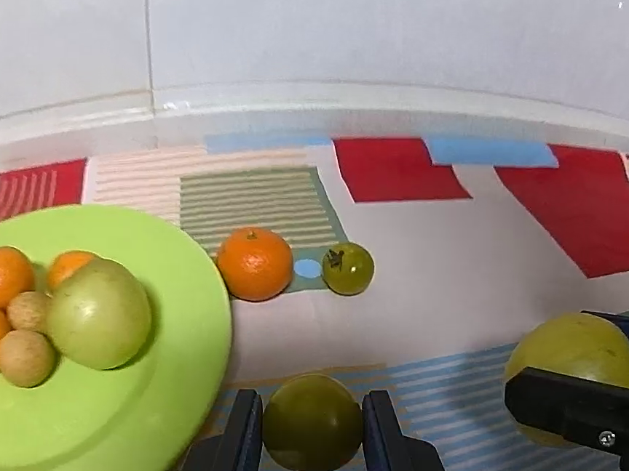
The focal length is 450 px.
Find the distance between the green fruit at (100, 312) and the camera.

Roughly 175 mm.

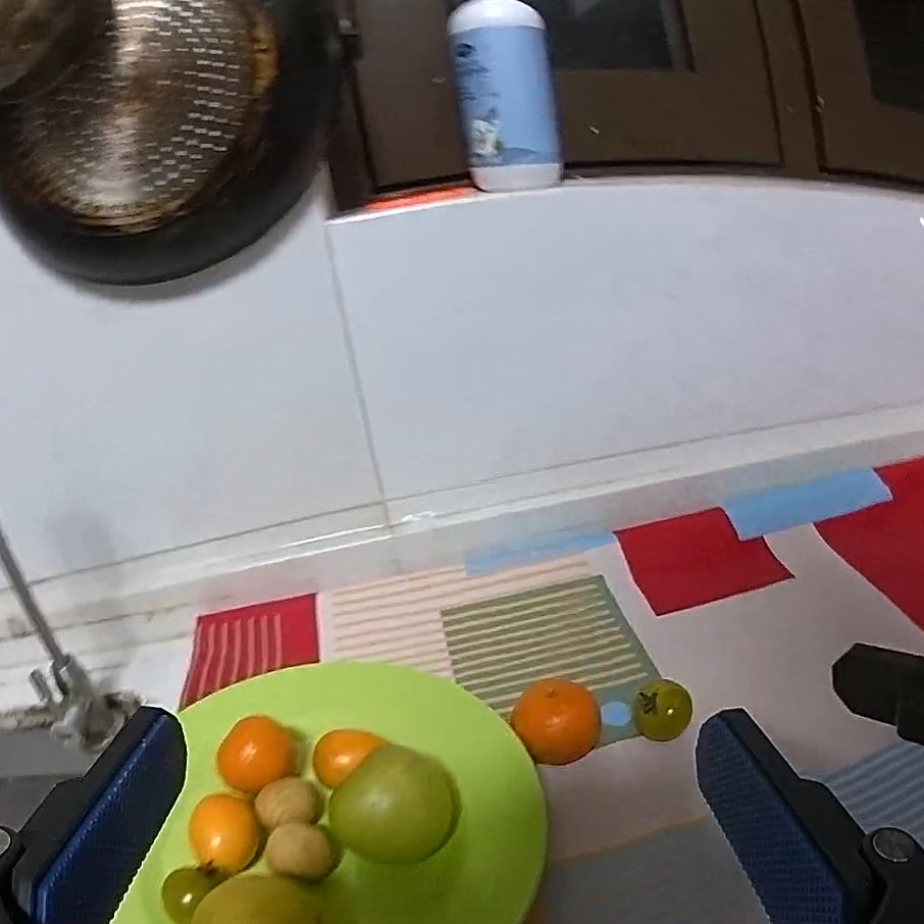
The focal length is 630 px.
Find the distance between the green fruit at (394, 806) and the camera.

Roughly 224 mm.

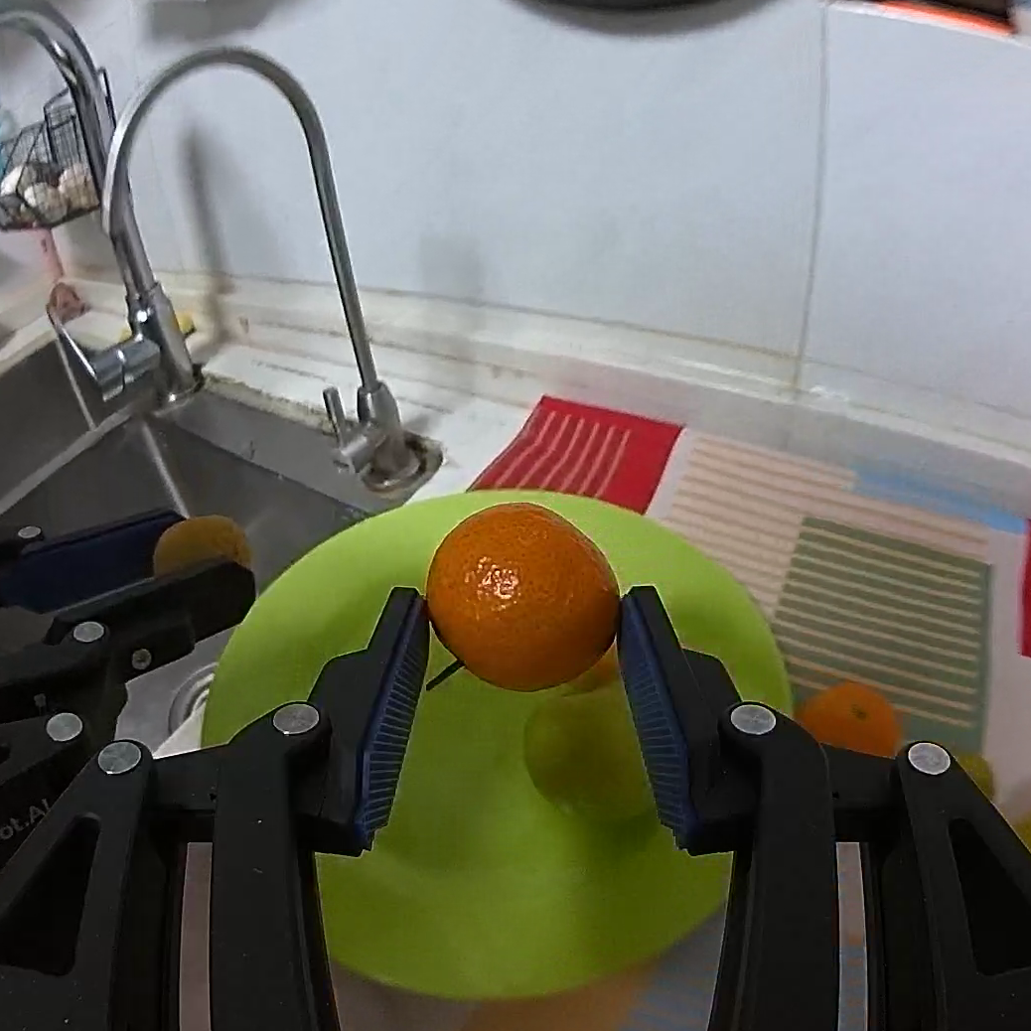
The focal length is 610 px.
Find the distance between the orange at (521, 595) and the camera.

Roughly 105 mm.

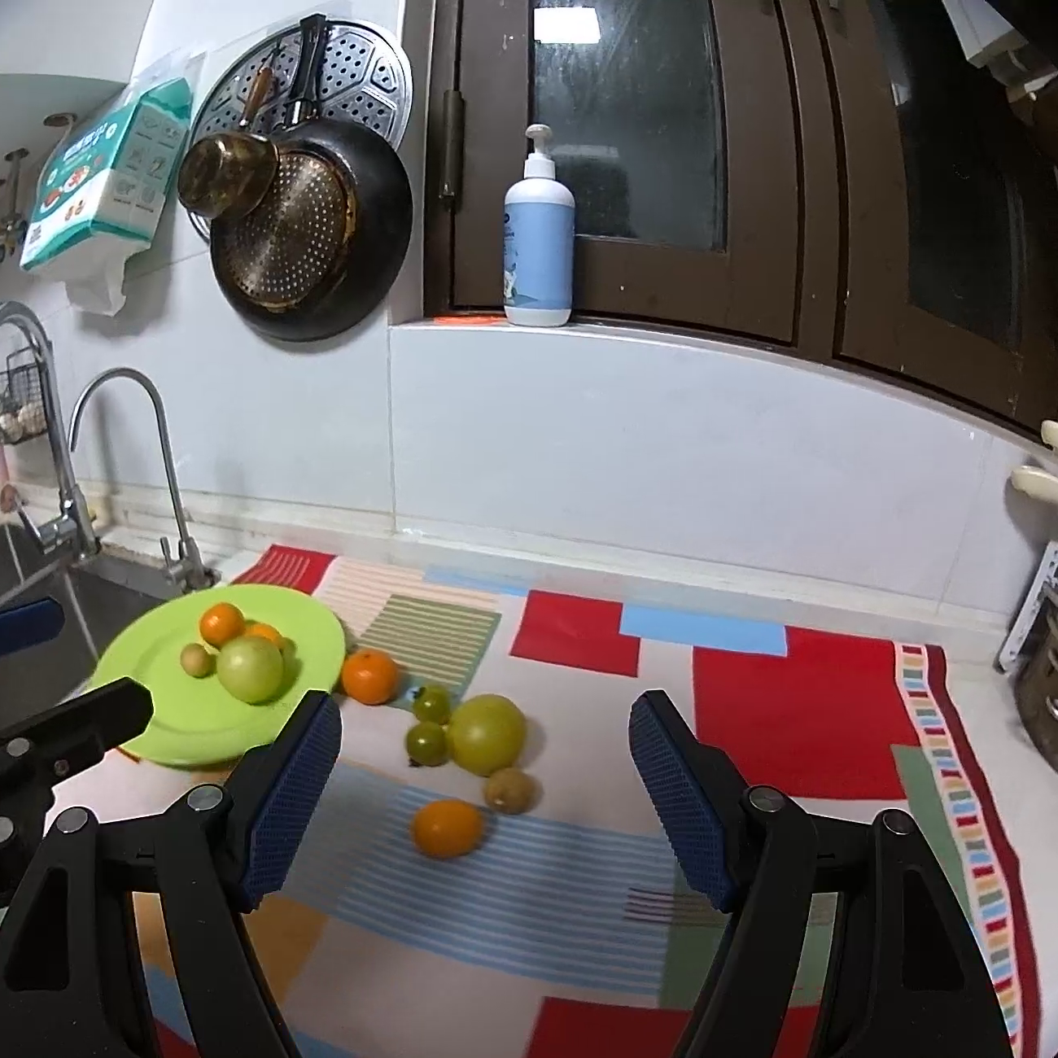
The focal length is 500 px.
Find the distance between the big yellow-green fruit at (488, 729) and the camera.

Roughly 278 mm.

